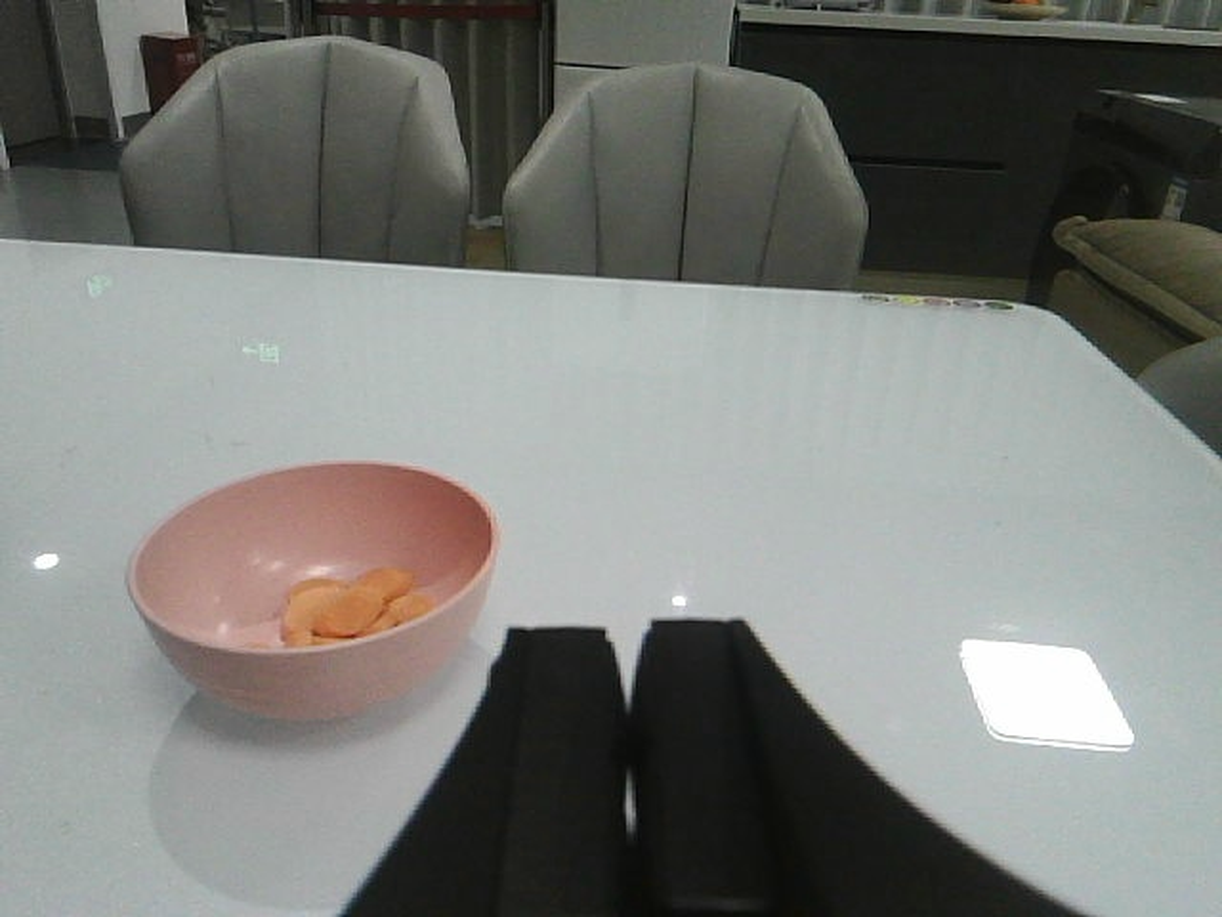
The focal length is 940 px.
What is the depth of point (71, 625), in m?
0.403
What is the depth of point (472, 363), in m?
0.697
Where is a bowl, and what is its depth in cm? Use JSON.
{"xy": [214, 572], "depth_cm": 37.0}
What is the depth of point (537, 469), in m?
0.549
